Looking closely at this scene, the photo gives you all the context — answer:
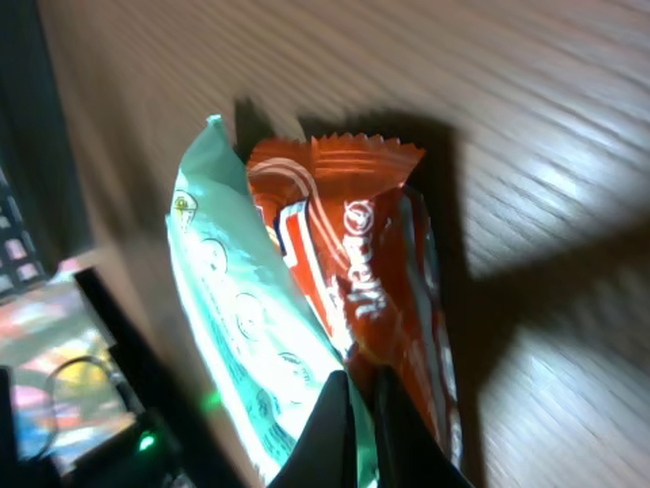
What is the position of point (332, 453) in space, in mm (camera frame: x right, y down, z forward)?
(1, 29, 61)

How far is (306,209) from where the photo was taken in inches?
3.44

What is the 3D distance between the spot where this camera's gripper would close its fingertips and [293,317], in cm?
2.4

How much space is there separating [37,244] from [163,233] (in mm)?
180

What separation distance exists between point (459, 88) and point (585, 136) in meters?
0.024

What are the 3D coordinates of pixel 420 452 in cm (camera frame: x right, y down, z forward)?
(1.4, 2.9, 6.1)

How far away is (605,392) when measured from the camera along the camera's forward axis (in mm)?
79

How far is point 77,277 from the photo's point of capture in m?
0.470

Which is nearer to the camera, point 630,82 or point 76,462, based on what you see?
point 630,82

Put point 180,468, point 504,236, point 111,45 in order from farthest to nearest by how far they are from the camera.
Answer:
point 180,468 > point 111,45 > point 504,236

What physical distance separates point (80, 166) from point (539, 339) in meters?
0.334

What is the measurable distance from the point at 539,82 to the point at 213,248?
0.085m

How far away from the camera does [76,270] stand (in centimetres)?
47.9

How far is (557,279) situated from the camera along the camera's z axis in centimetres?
7.7

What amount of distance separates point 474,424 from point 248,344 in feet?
0.204

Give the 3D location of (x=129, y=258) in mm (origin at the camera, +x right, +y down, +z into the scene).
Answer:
(-142, 10, 331)

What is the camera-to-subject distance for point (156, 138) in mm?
198

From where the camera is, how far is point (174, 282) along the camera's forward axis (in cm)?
26.8

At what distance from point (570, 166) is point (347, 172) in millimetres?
40

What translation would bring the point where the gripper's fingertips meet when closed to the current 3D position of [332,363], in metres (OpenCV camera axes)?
(-0.005, -0.007, 0.007)

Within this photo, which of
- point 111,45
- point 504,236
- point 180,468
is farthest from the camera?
point 180,468

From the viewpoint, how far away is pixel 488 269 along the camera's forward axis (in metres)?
0.089

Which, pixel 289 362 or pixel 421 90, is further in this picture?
pixel 289 362

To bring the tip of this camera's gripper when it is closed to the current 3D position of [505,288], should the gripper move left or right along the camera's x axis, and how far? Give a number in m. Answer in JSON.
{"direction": "right", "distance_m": 0.030}

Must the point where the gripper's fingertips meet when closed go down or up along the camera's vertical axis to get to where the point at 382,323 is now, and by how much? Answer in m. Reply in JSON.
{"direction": "up", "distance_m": 0.019}

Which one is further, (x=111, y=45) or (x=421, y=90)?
(x=111, y=45)

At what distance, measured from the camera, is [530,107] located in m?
0.070
